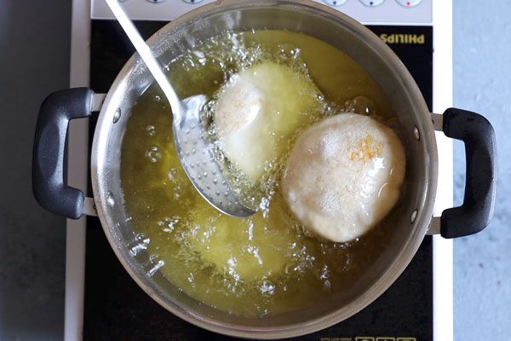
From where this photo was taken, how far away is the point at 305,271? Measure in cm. 70.1
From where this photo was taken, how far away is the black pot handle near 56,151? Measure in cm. 63.4
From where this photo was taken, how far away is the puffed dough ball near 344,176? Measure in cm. 66.5
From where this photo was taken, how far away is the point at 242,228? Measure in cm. 70.4
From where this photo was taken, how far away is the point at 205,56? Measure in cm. 70.9
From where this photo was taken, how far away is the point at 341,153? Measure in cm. 66.8
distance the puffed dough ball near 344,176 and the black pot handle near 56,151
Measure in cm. 20.6
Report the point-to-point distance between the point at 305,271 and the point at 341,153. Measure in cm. 9.9
